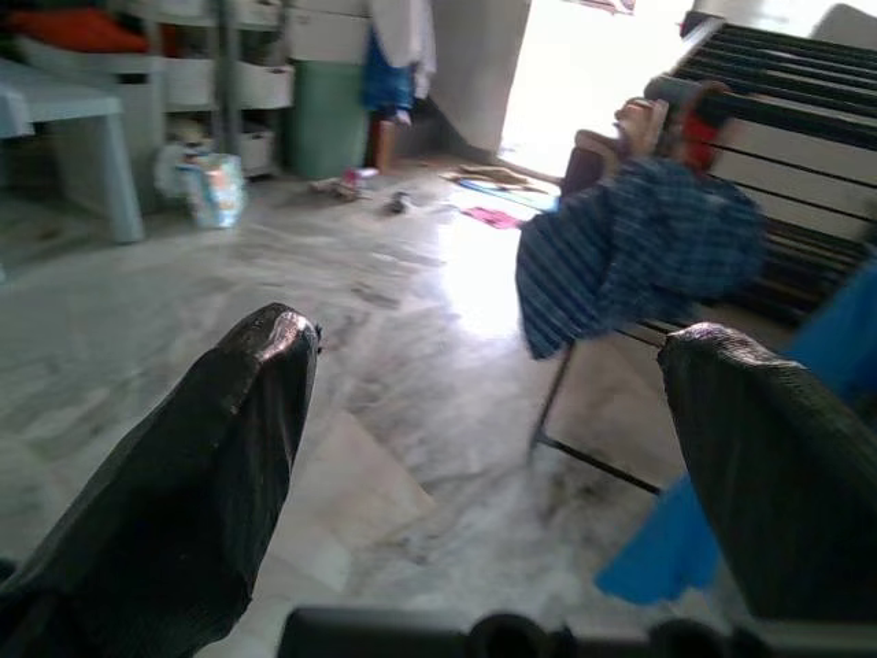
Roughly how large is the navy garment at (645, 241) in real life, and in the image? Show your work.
Real size: about 28.9 cm
Endpoints: (516, 280), (757, 209)
Apparent size = sqrt((757 - 516)^2 + (280 - 209)^2) = 251 px
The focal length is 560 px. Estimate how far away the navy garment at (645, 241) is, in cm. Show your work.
Distance = focal length * real size / apparent size = 560 * 28.9 / 251 = 64.5 cm
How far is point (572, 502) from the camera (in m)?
1.163
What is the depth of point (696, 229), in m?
0.629
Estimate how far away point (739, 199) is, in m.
0.649
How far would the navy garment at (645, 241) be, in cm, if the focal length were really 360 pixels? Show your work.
Distance = focal length * real size / apparent size = 360 * 28.9 / 251 = 41.5 cm
